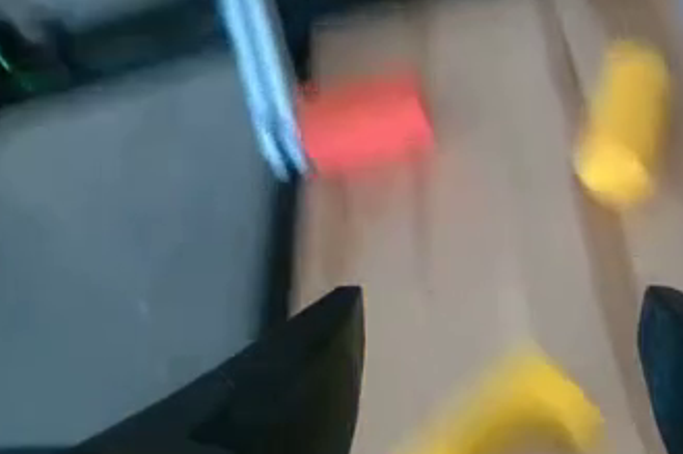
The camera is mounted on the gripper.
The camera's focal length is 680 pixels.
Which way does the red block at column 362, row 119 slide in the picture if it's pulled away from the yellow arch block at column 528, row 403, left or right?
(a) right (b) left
(b) left
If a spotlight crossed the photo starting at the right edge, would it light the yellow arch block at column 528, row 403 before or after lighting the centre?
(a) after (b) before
(b) before
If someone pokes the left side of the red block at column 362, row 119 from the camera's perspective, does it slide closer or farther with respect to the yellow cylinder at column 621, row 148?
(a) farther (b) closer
(b) closer
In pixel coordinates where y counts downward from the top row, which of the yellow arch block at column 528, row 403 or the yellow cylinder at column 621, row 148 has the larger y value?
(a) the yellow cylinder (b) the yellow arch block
(b) the yellow arch block
